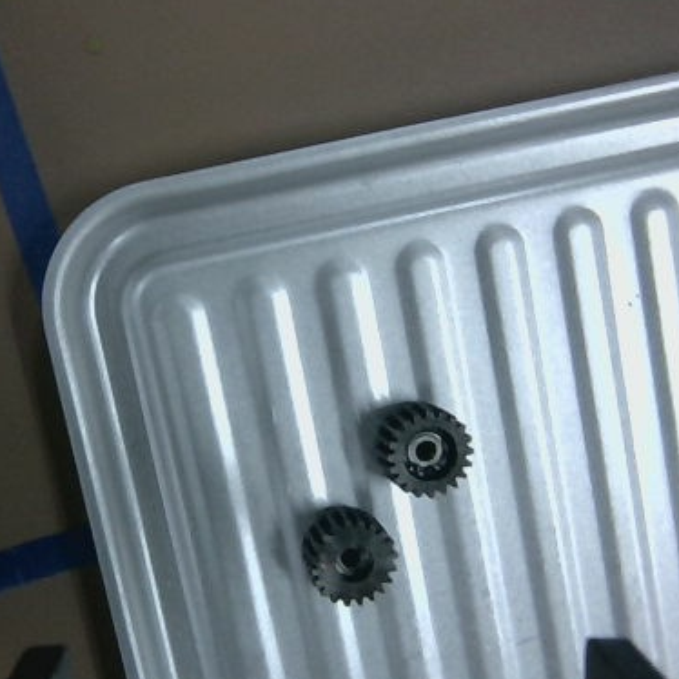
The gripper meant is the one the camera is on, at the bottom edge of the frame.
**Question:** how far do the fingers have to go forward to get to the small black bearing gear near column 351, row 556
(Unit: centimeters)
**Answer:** Approx. 4.7 cm

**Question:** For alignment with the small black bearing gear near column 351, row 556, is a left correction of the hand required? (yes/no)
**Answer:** No

